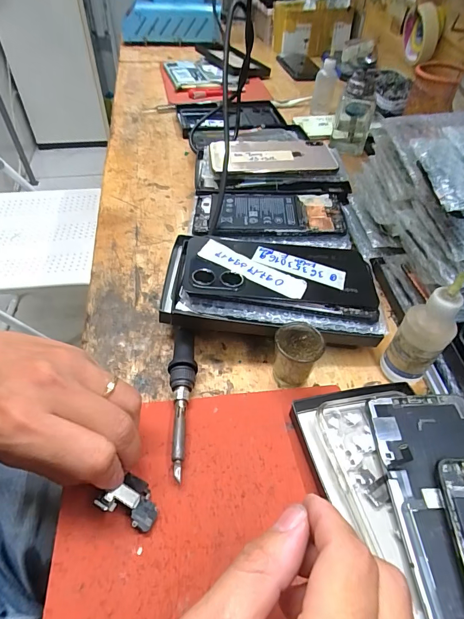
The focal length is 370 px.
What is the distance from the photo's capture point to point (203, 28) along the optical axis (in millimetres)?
844

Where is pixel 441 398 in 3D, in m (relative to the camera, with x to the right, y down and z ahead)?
(0.155, 0.066, 0.270)

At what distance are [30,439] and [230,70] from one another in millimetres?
716

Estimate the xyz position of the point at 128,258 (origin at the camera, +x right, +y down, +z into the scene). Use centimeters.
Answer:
(-11.2, -5.5, 39.3)

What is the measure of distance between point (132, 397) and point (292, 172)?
32.7 cm

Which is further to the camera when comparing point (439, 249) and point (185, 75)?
point (185, 75)

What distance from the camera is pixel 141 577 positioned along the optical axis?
20.9 centimetres

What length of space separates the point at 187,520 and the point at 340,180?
39.0cm

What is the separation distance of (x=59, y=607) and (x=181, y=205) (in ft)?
1.304

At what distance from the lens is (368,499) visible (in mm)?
230

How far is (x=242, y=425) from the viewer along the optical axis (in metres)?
0.269

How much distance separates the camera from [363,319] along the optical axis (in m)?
0.296

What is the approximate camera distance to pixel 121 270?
1.249 feet

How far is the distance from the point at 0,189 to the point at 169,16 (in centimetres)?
59.8

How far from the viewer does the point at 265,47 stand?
2.877ft

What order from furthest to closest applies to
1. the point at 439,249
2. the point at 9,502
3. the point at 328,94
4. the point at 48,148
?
1. the point at 48,148
2. the point at 328,94
3. the point at 9,502
4. the point at 439,249

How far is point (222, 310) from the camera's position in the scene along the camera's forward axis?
0.970 feet

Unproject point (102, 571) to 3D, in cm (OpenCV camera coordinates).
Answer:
(-7.4, 15.0, 20.9)

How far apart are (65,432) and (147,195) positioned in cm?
35.6

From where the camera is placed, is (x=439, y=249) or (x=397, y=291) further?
(x=397, y=291)

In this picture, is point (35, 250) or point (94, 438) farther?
point (35, 250)

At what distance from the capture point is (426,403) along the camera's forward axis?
0.271 m

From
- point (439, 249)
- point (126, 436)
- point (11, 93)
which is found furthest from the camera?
point (11, 93)
